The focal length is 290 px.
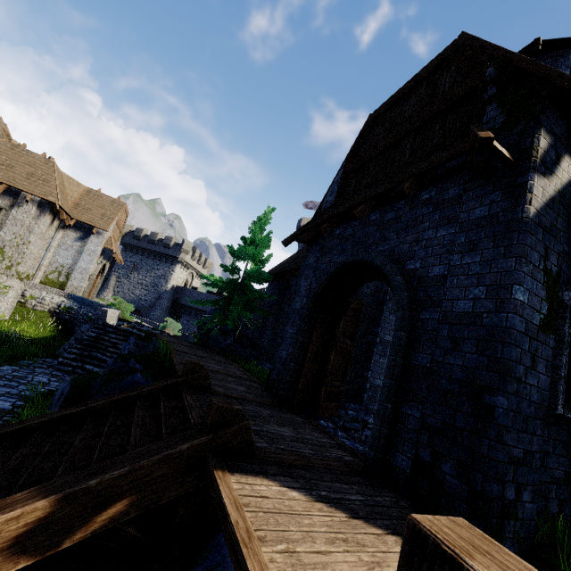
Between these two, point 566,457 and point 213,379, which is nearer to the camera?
point 566,457

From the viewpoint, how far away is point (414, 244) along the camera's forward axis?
536cm

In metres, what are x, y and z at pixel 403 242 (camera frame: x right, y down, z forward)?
(2.33, -0.85, 5.63)

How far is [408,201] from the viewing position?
19.5ft

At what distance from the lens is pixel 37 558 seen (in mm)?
2656

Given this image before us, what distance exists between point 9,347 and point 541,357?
17.2 m

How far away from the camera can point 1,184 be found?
704 inches

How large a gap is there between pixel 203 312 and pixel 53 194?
25.4m

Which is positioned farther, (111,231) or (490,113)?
(111,231)

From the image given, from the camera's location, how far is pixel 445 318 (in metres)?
4.20

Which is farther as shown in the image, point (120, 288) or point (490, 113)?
point (120, 288)

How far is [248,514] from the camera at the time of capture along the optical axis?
245 centimetres

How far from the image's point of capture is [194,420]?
4281 millimetres

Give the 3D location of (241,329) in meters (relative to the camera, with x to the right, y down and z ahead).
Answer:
(-2.72, 2.72, 17.56)

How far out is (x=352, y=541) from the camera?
253 centimetres

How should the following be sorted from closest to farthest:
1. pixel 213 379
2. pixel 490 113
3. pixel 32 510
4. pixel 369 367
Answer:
pixel 32 510 → pixel 490 113 → pixel 213 379 → pixel 369 367

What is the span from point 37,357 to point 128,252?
36.0 metres

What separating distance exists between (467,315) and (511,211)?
5.07 feet

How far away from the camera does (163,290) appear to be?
42.5m

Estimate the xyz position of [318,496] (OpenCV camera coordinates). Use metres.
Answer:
(0.37, 2.33, 3.15)

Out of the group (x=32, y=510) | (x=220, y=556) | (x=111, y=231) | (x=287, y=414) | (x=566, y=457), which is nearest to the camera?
(x=220, y=556)

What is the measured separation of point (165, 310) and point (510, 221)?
43693 millimetres

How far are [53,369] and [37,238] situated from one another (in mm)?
12351
